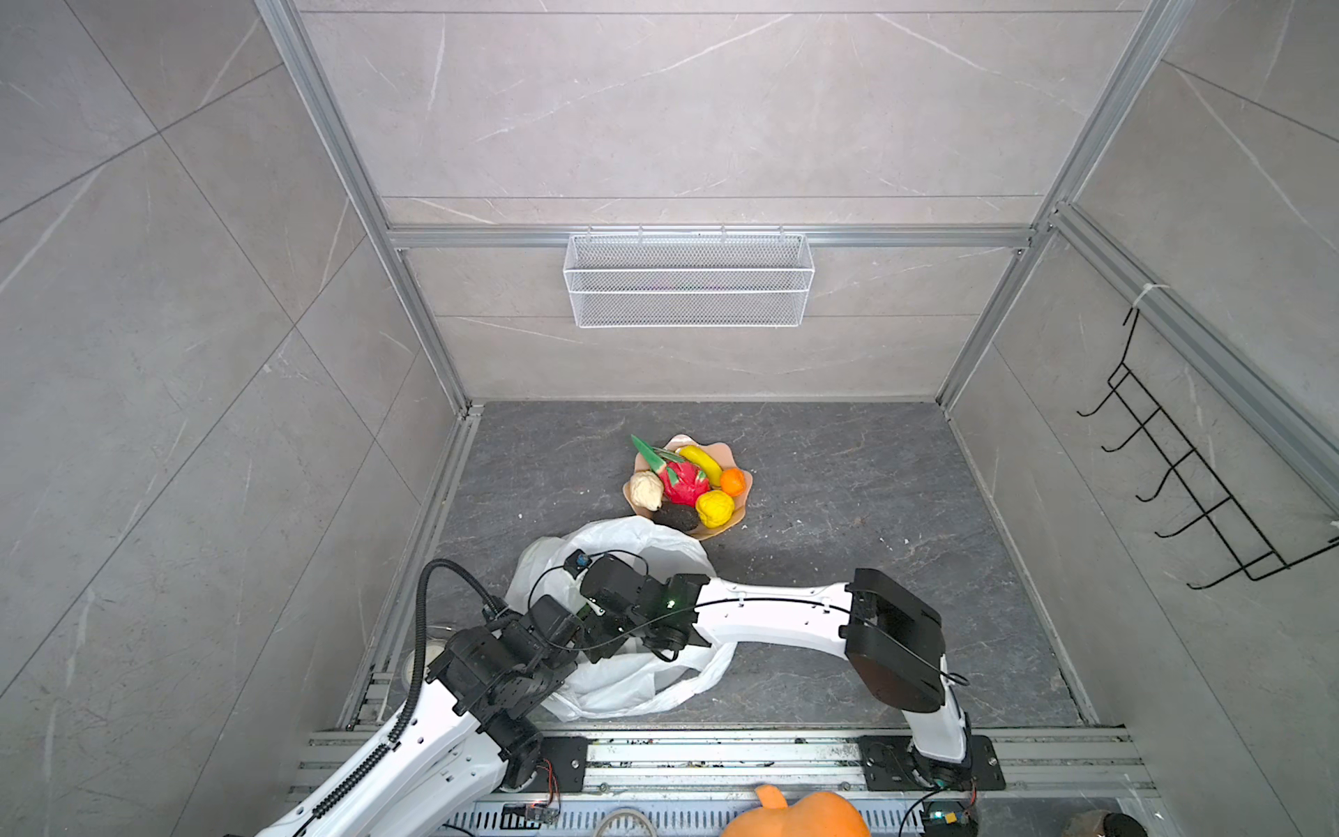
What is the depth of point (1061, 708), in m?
0.806
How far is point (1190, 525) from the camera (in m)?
0.673
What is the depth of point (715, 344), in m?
1.141
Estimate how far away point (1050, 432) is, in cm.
94.7
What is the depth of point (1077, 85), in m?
0.773
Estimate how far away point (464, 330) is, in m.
1.110
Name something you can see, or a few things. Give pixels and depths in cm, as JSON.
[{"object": "black wire hook rack", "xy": [1256, 556], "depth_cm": 59.4}, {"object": "white wire mesh basket", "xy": [753, 286], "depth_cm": 89.7}]
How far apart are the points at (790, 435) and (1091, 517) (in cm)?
55.6
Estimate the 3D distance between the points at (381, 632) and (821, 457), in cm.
93.6
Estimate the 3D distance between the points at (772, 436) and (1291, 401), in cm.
76.3
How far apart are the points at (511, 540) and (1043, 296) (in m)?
1.119
